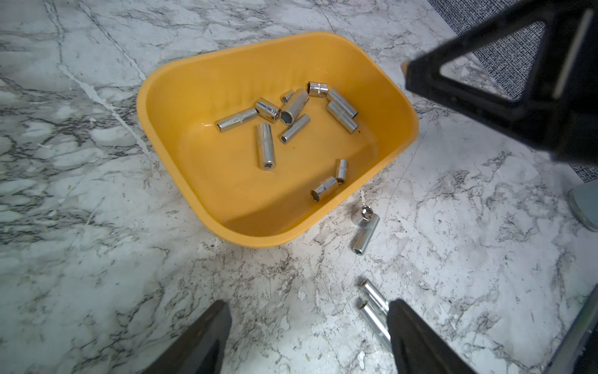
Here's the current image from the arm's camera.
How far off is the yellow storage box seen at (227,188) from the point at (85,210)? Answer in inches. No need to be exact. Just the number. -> 4
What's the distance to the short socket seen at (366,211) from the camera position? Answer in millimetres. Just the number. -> 214
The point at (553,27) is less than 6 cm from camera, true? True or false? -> False
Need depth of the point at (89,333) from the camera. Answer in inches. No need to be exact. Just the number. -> 5
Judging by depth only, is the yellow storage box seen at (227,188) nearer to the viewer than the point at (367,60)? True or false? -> True
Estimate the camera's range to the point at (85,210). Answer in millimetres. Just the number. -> 160
